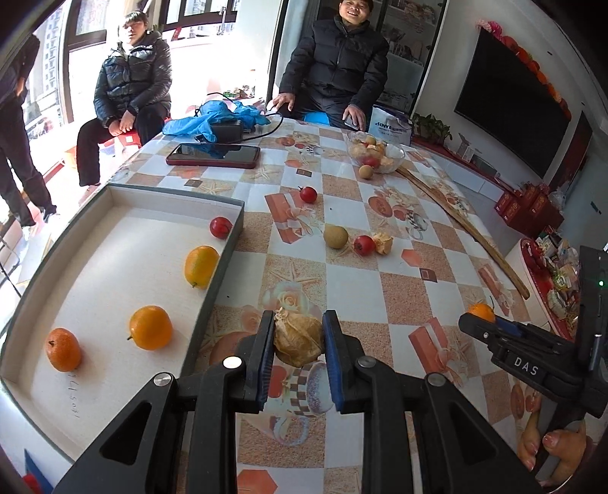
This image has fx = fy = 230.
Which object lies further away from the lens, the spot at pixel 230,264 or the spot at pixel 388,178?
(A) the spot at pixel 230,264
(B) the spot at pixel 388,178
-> (B) the spot at pixel 388,178
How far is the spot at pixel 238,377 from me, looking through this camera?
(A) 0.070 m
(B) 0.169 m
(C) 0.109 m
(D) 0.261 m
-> (A) 0.070 m
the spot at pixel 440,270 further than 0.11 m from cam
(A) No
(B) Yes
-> (B) Yes
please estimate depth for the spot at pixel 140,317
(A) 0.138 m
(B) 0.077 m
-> (A) 0.138 m
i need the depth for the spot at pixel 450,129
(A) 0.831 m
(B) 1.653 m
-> (B) 1.653 m
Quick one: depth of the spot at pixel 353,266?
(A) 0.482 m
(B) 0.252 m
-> (B) 0.252 m
